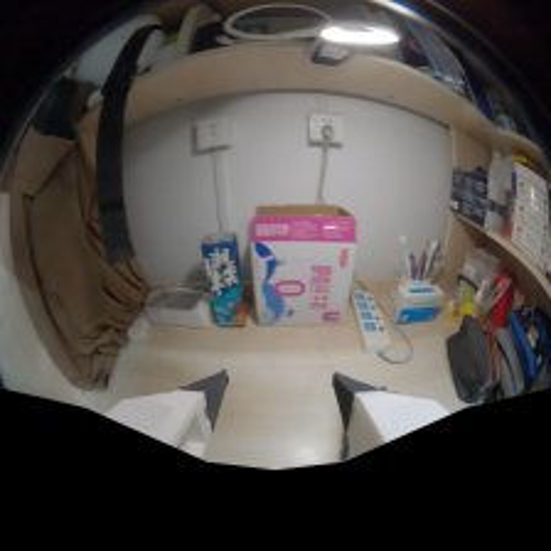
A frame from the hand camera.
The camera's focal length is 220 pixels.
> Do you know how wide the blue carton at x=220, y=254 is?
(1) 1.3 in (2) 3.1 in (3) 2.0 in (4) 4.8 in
(2)
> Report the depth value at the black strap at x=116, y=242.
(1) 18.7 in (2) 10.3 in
(2)
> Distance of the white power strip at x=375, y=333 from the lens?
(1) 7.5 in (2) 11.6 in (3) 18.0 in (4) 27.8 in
(3)
